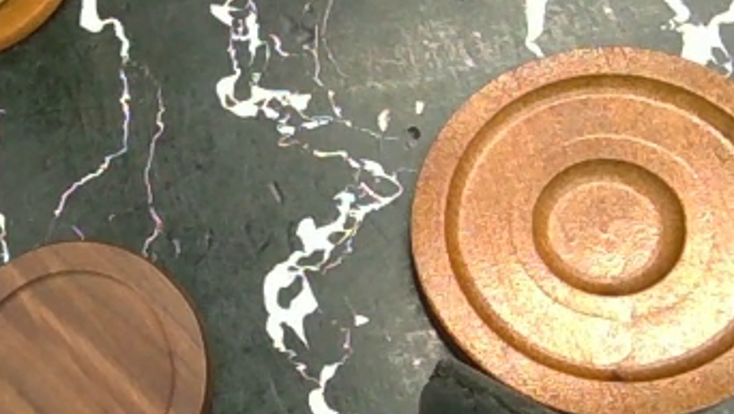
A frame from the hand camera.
Prompt: Tell me how far it is between pixel <687, 22> and pixel <147, 84>. Use mm. Roughly is fine.
Response: Pixel <687, 22> and pixel <147, 84> are 169 mm apart.

Prompt: Tell me how far it is between pixel <612, 54> and pixel <365, 191>. Use mm. Roughly is fine.
Response: Pixel <612, 54> and pixel <365, 191> are 82 mm apart.

Prompt: Tell me how far it is between pixel <662, 71> and pixel <567, 200>. Use mm. Roughly is fine.
Response: Pixel <662, 71> and pixel <567, 200> are 46 mm apart.

Prompt: Give me the depth of pixel <662, 71>. Use mm. Roughly is fine.
Response: Looking through the camera, pixel <662, 71> is about 296 mm away.

Prompt: Tell me the distance from the camera to pixel <567, 200>. Use mm. Roughly is fine.
Response: The distance from the camera to pixel <567, 200> comes out to 289 mm.

